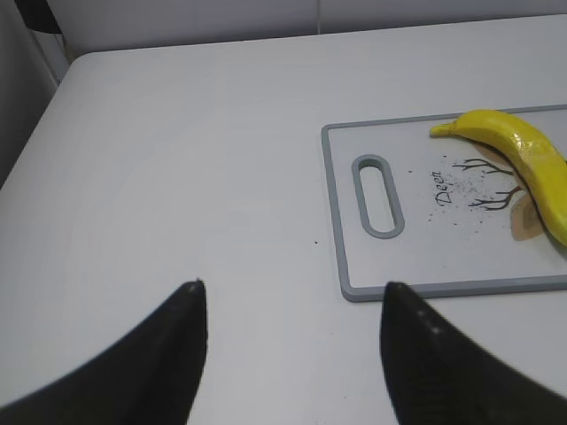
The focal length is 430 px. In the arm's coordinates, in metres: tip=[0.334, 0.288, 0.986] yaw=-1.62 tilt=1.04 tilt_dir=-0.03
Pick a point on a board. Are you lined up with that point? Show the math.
Board: pixel (337, 221)
Where the gripper would land if it went straight down: below the image
Error right in the image: about 0.039 m
Error up in the image: about 0.200 m
Image right, in the arm's axes = (cos(yaw), sin(yaw)) = (cos(-1.62), sin(-1.62)) = (-0.049, -0.999)
Image up, in the arm's axes = (-sin(yaw), cos(yaw)) = (0.999, -0.049)
Move = error right * image right + error up * image up = 0.039 * (-0.049, -0.999) + 0.200 * (0.999, -0.049) = (0.198, -0.049) m
Target = tip + move = (0.334, 0.288) + (0.198, -0.049) = (0.532, 0.239) m
Length of the move = sqrt(0.198^2 + (-0.049)^2) = 0.204 m
Lined up (within 0.02 m)? 0.204 >= 0.02, so no
